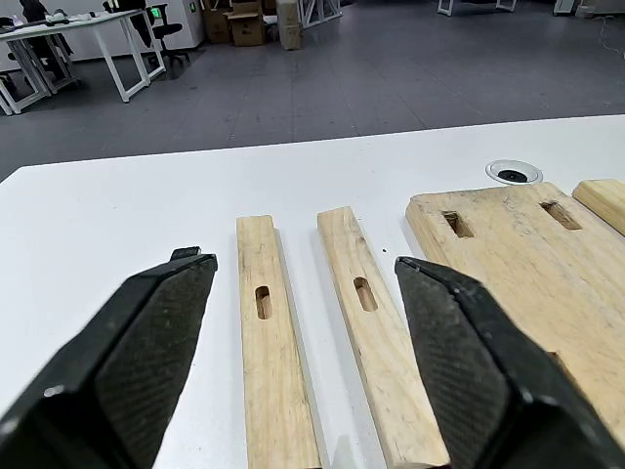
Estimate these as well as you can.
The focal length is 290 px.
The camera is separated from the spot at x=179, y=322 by 76 mm.
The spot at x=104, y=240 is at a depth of 313 mm.
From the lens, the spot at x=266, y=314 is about 222 mm away.
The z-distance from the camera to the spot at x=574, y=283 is 204 mm.
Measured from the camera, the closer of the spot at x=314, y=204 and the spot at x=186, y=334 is the spot at x=186, y=334.
